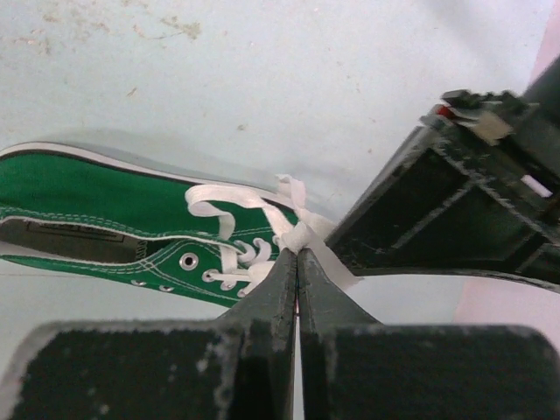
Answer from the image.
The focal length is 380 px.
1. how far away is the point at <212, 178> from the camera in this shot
It's roughly 27.5 centimetres from the lens.
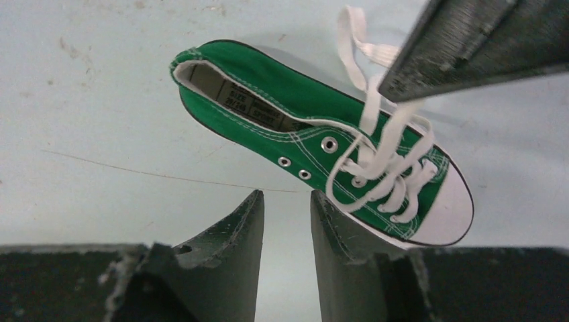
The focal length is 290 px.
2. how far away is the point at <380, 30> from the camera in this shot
It's roughly 23.4 centimetres from the lens.
